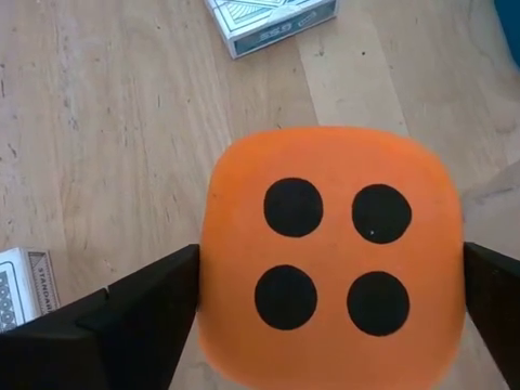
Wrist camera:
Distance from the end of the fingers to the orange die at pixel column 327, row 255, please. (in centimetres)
1.3 centimetres.
